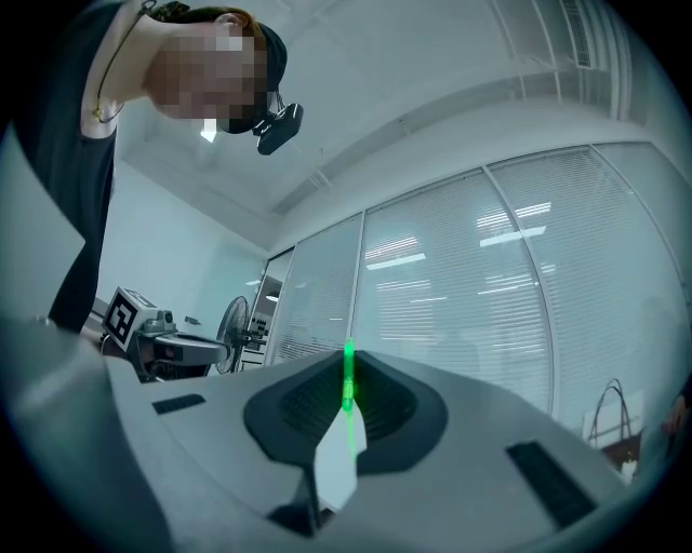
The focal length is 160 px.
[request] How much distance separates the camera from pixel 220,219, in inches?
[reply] 85.6 inches
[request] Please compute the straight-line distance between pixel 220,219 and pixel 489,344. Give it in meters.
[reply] 3.347 meters
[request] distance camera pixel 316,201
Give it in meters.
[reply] 2.357 meters
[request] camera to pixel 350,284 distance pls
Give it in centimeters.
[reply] 122.2 centimeters
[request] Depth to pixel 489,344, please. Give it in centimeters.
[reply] 55.7 centimeters
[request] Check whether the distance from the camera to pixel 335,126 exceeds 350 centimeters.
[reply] no
